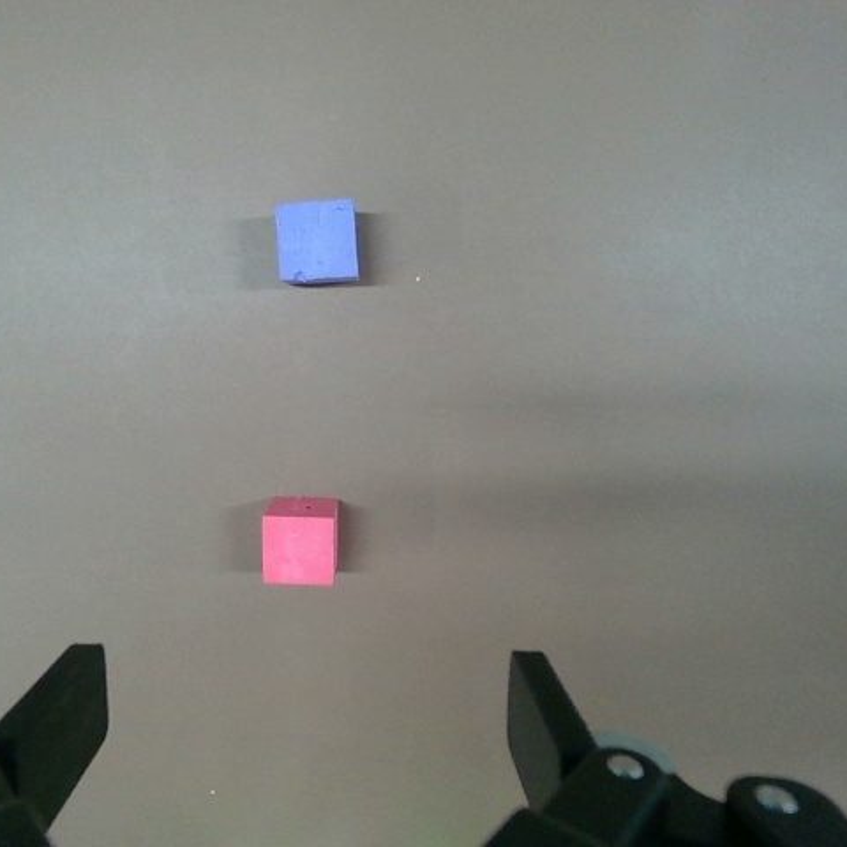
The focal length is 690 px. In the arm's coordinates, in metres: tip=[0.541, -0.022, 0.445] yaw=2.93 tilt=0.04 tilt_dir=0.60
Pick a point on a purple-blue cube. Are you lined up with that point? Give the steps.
Purple-blue cube: pixel (316, 230)
Going straight down, the gripper lands at: (355, 441)
Error right in the image ~ -0.025 m
Error up in the image ~ 0.173 m
Image right, in the arm's axes = (cos(yaw), sin(yaw)) = (cos(2.93), sin(2.93)) = (-0.978, 0.210)
Image up, in the arm's axes = (-sin(yaw), cos(yaw)) = (-0.210, -0.978)
Move = error right * image right + error up * image up = -0.025 * (-0.978, 0.210) + 0.173 * (-0.210, -0.978) = (-0.012, -0.174) m
Target = tip + move = (0.541, -0.022) + (-0.012, -0.174) = (0.529, -0.196) m
Length of the move = sqrt((-0.012)**2 + (-0.174)**2) = 0.174 m
Lined up (within 0.02 m)? 0.174 >= 0.02, so no
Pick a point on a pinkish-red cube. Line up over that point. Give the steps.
Pinkish-red cube: pixel (300, 524)
Going straight down, the gripper lands at: (355, 441)
Error right in the image ~ -0.044 m
Error up in the image ~ -0.062 m
Image right, in the arm's axes = (cos(yaw), sin(yaw)) = (cos(2.93), sin(2.93)) = (-0.978, 0.210)
Image up, in the arm's axes = (-sin(yaw), cos(yaw)) = (-0.210, -0.978)
Move = error right * image right + error up * image up = -0.044 * (-0.978, 0.210) + (-0.062) * (-0.210, -0.978) = (0.056, 0.051) m
Target = tip + move = (0.541, -0.022) + (0.056, 0.051) = (0.597, 0.029) m
Length of the move = sqrt(0.056**2 + 0.051**2) = 0.076 m
Already lined up (within 0.02 m)? 0.076 >= 0.02, so no
